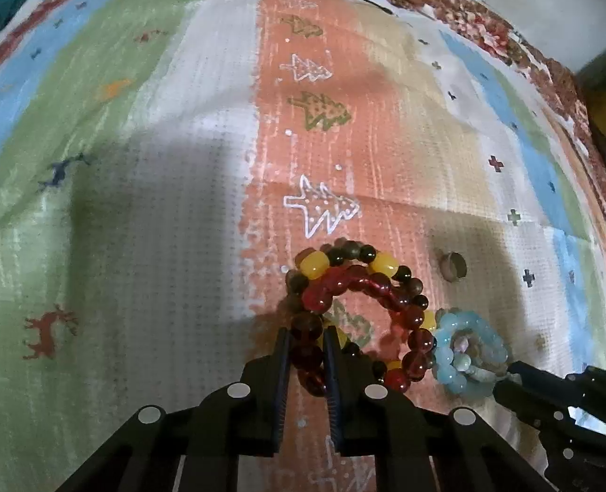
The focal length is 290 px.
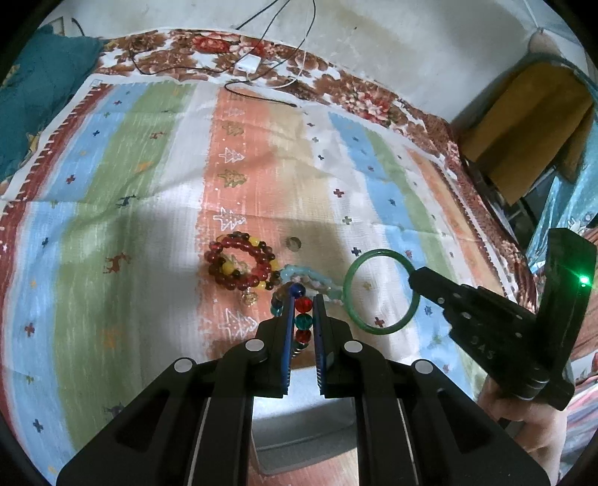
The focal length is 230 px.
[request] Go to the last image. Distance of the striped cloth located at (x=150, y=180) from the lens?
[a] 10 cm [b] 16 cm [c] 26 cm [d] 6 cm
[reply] c
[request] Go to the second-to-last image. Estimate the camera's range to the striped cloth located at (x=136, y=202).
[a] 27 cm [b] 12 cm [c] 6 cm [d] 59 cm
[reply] b
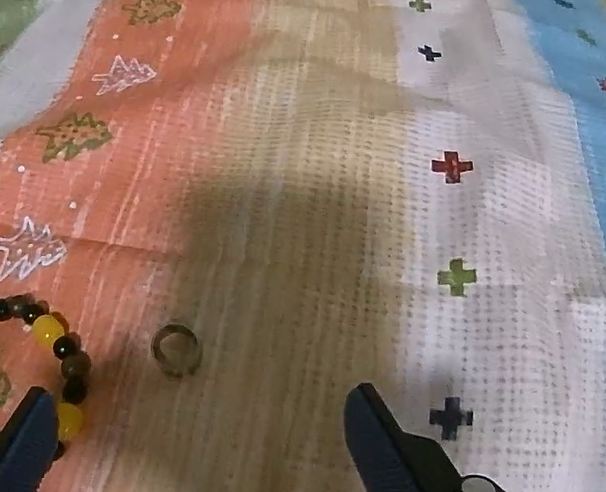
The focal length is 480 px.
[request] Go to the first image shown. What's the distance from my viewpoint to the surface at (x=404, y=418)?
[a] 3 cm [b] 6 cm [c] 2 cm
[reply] b
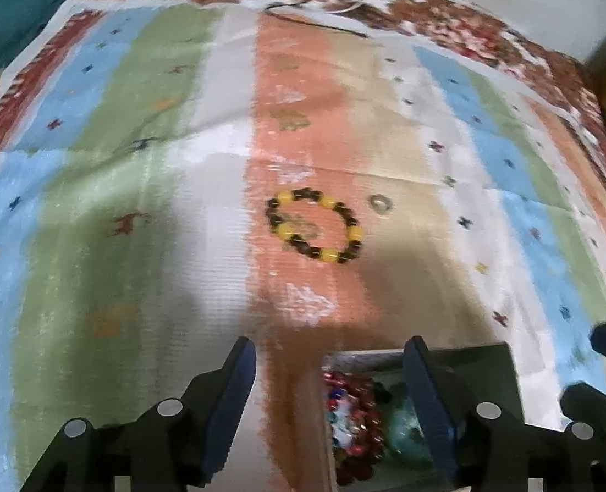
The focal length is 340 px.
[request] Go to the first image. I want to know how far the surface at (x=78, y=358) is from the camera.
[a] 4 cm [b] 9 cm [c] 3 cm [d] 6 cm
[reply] b
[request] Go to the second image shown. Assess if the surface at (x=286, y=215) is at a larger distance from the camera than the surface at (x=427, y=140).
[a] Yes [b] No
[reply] b
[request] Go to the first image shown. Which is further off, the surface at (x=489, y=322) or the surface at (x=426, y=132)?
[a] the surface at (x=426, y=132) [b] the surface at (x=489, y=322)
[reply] a
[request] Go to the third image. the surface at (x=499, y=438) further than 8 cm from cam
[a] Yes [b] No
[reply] a
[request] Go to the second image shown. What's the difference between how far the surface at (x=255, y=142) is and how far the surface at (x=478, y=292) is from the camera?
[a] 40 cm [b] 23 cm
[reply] b
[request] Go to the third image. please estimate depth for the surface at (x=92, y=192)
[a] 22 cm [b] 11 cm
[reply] a
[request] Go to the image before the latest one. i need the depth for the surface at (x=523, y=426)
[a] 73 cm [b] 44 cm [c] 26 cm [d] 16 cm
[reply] d
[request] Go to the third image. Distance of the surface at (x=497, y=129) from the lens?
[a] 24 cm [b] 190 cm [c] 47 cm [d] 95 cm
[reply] a
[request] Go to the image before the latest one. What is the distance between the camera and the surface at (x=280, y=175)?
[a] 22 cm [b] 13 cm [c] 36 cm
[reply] a
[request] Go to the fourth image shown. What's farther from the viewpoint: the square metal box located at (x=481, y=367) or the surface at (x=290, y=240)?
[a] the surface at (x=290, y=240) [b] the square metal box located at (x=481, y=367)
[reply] a
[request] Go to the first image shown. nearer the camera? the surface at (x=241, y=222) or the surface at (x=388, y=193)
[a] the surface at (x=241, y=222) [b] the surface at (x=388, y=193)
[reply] a
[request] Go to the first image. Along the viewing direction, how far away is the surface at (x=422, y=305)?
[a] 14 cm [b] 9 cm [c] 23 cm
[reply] a
